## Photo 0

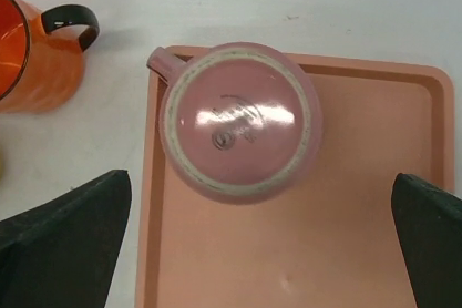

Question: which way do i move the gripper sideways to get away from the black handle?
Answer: Right.

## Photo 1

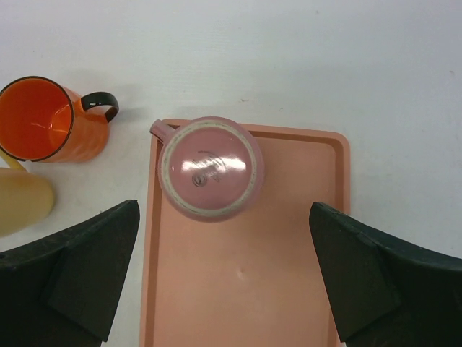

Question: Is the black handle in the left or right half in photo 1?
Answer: Left.

